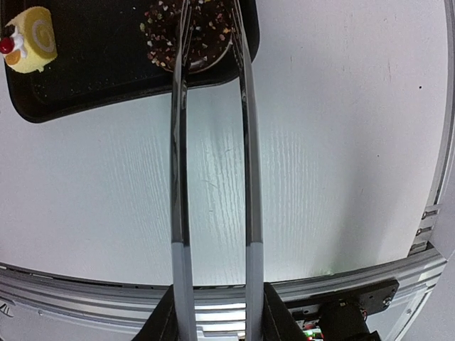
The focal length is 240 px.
**To drag a selection box from the center of the metal rail @ x=214, y=299 to the center of the chocolate donut @ x=207, y=36 in top-origin pixel coordinates, would the y displacement be positive or negative?**
negative

**If you walked around to the far side and faced the camera, would the yellow roll cake @ x=32, y=42 be on your right or left relative to the chocolate donut @ x=207, y=36?**
right

**Printing this photo line by line beginning at the top, would the yellow roll cake @ x=32, y=42 start printing later than the metal rail @ x=214, y=299?**
no

**First claim: the metal rail @ x=214, y=299 is closer to the camera than the yellow roll cake @ x=32, y=42. Second claim: the yellow roll cake @ x=32, y=42 is closer to the camera than the metal rail @ x=214, y=299. Which should be accepted, the second claim or the first claim?**
the second claim

**From the camera's view, does putting your hand on the right side of the yellow roll cake @ x=32, y=42 and pushing move the yellow roll cake @ x=32, y=42 toward the chocolate donut @ x=207, y=36?**
no

**Measuring x from the photo's centre, increasing to the left, is the black tray @ x=107, y=79's horizontal error positive or negative?**
positive

